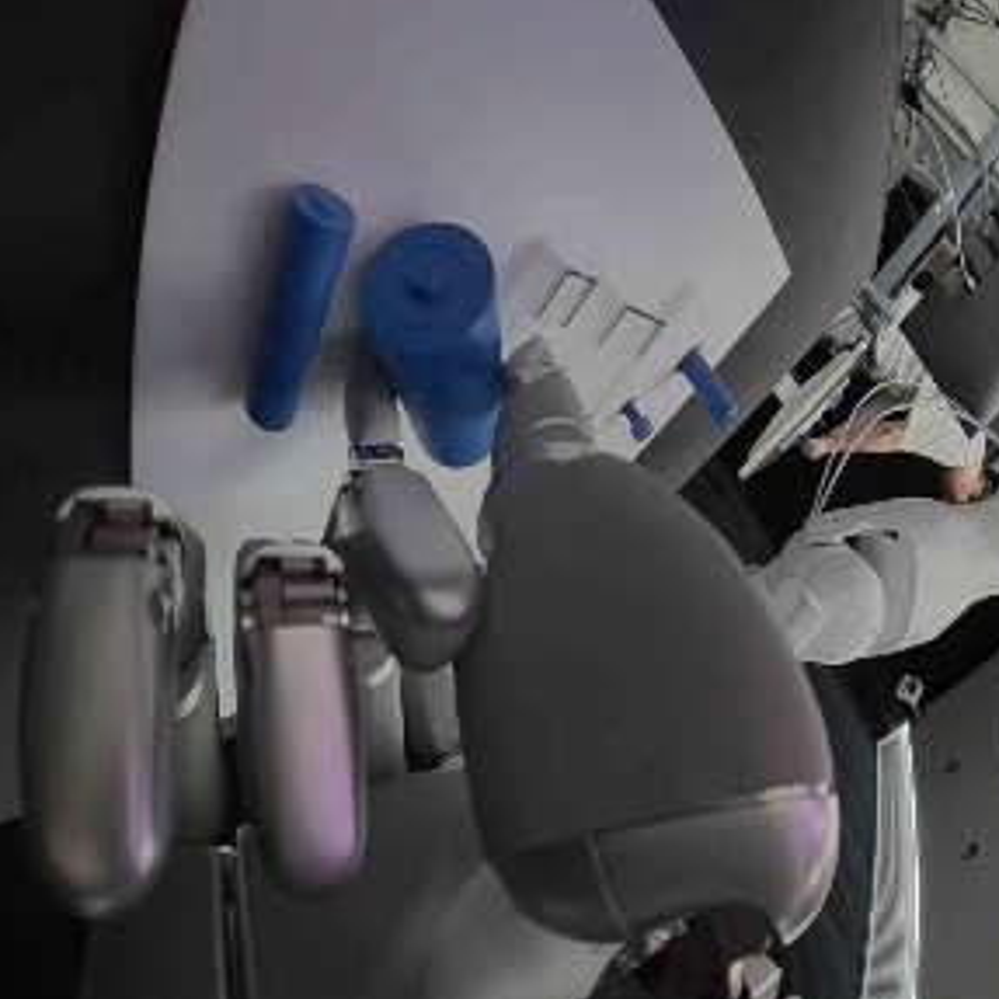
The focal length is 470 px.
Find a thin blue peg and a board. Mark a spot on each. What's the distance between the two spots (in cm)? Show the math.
Thin blue peg: at (294, 301), depth ≈ 9.2 cm
Board: at (454, 8), depth ≈ 7.8 cm
Offset across the image ≈ 5.9 cm
Depth offset = 9.2 − 7.8 = 1.4 cm
Distance = √(offset across the image² + depth offset²) = √(5.9² + 1.4²) = 6.1 cm
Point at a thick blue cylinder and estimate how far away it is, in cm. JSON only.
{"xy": [436, 332], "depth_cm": 10.4}
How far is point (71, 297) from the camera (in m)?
0.076
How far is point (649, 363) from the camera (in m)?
0.253
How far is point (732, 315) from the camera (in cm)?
29.4
